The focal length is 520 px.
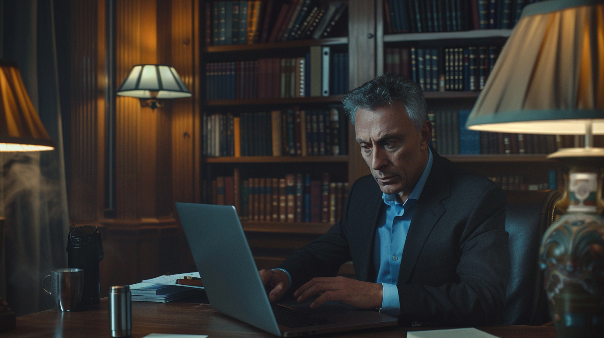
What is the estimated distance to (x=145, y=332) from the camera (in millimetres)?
963

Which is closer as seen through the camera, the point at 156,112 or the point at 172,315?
the point at 172,315

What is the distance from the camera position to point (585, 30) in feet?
2.23

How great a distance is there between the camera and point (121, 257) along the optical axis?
107 inches

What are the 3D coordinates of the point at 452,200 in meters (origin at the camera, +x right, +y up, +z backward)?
(0.40, -0.08, -1.37)

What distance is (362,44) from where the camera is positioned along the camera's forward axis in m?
2.71

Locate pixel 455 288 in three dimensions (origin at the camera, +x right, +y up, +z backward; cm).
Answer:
(33, -26, -111)

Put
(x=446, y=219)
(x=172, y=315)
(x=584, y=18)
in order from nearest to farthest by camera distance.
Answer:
(x=584, y=18) → (x=172, y=315) → (x=446, y=219)

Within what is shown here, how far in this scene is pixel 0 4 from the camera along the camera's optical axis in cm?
193

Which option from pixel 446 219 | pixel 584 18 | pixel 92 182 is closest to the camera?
pixel 584 18

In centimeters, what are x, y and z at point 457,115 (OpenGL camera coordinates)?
(80, 27, -268)

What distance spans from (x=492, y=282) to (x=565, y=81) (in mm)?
598

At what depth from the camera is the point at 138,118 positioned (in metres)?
2.79

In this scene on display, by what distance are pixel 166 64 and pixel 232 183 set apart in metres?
0.78

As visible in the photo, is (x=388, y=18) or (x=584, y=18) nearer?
(x=584, y=18)

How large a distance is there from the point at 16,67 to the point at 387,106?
92 cm

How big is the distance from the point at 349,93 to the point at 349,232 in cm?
43

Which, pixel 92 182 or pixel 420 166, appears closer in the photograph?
pixel 420 166

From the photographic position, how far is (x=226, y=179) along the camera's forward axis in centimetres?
295

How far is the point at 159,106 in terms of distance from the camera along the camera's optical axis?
2.75m

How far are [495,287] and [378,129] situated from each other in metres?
0.53

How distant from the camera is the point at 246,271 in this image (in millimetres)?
892

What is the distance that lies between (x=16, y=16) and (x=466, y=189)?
182cm
